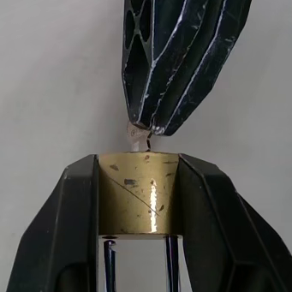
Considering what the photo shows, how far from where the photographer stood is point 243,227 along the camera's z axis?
6.8 centimetres

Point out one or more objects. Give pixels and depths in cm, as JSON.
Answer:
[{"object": "brass padlock", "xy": [139, 194], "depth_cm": 8.9}, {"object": "small silvery key", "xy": [139, 136], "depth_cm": 9.9}]

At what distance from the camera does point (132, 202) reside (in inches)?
3.47

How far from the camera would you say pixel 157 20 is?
8.2cm

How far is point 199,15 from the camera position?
8.5cm

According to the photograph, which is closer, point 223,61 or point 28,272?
point 28,272

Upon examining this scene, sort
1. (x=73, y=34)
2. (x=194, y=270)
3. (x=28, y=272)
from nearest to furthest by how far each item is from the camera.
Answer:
(x=28, y=272)
(x=194, y=270)
(x=73, y=34)

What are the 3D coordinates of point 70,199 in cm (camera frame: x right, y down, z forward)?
(-1.6, 1.2, 7.2)

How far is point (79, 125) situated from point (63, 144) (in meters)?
0.015

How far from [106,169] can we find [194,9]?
46 mm

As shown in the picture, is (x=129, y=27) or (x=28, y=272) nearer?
(x=28, y=272)

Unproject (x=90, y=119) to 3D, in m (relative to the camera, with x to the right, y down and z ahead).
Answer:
(-0.033, -0.015, 0.194)

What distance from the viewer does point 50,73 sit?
0.678 feet

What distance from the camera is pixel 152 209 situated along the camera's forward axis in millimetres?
88

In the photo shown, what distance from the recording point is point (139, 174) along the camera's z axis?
0.294 ft

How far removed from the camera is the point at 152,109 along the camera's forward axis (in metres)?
0.090

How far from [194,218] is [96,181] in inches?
0.97
